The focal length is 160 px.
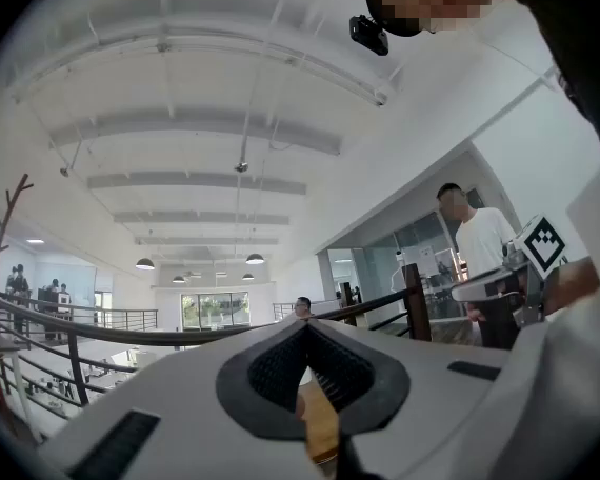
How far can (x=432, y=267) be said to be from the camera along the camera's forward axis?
10.004ft

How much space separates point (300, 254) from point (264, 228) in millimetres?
1894

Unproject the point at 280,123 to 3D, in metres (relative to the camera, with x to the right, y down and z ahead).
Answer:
(-0.336, -1.978, 2.338)

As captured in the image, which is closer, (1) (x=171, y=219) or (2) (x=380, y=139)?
(2) (x=380, y=139)

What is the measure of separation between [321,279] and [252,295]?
3867 millimetres

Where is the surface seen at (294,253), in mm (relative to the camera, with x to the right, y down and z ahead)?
(-192, 438, 5235)

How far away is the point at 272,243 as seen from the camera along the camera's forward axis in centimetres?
668.0

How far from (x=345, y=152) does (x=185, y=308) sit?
25.897 feet

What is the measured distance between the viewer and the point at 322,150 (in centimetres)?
277.6

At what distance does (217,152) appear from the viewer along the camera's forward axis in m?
2.746

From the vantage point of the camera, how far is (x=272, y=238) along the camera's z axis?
21.985 ft

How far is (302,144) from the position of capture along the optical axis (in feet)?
8.597

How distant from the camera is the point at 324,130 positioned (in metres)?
2.526

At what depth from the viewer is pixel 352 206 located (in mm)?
2630

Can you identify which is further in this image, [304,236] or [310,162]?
[304,236]

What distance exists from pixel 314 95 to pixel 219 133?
158.1 centimetres

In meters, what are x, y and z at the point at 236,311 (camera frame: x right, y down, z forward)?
(-2.700, 3.013, 6.165)

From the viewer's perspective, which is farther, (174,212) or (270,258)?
(270,258)

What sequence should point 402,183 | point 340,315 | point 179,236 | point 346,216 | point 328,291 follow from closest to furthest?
point 340,315 → point 402,183 → point 346,216 → point 328,291 → point 179,236

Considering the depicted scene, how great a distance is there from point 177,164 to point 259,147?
73.02 inches

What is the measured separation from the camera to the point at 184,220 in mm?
4296

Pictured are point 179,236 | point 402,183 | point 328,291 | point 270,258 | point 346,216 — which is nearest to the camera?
point 402,183

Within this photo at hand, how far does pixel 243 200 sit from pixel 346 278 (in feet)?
13.164
